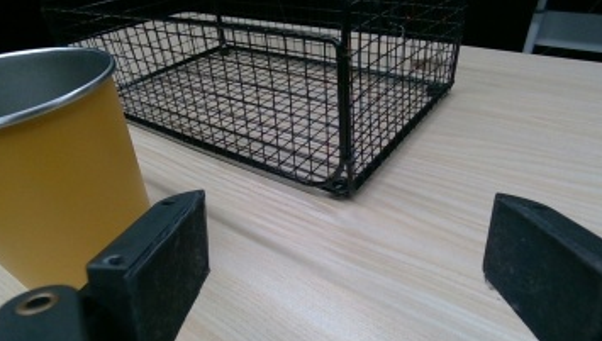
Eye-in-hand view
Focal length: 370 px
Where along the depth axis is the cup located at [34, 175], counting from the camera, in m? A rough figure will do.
The cup located at [34, 175] sits about 0.13 meters away.

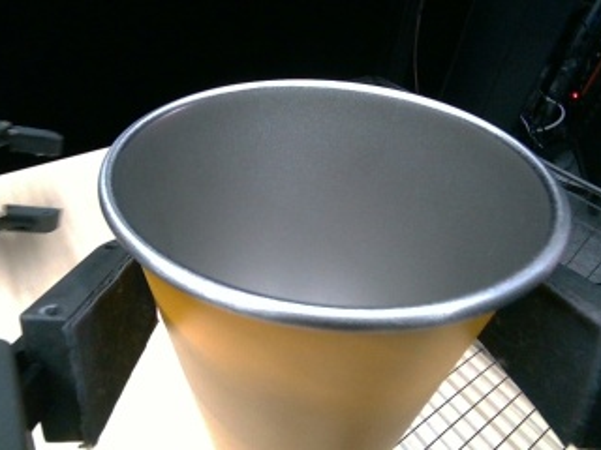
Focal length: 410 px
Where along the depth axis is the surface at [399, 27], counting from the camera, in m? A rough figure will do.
The surface at [399, 27] sits about 1.47 meters away.

